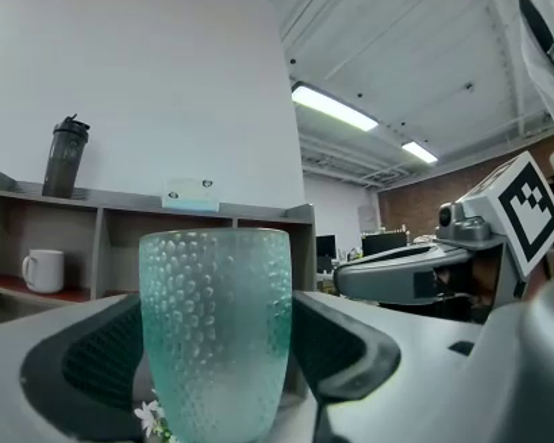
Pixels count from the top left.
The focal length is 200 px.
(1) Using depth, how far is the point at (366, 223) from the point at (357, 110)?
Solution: 3.845m
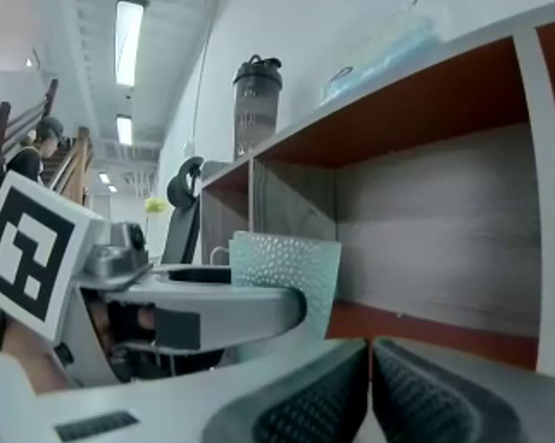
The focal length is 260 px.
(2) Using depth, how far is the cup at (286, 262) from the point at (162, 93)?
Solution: 3.596m
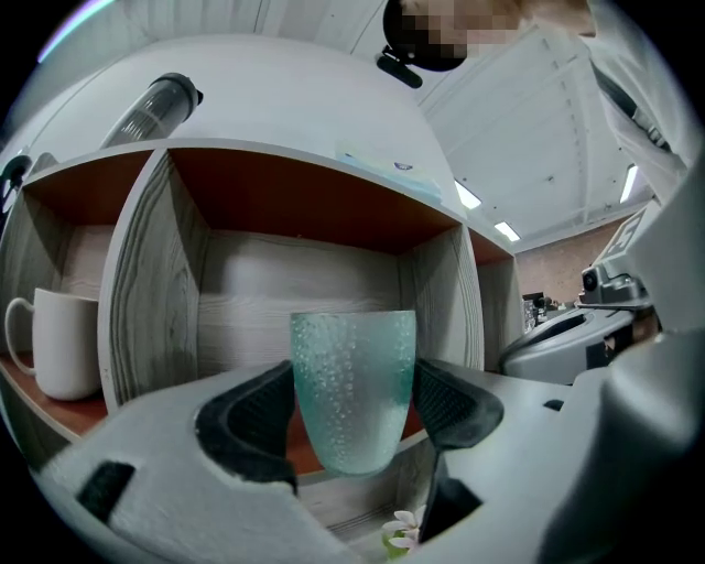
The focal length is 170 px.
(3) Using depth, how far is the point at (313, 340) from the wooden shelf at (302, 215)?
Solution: 0.146m
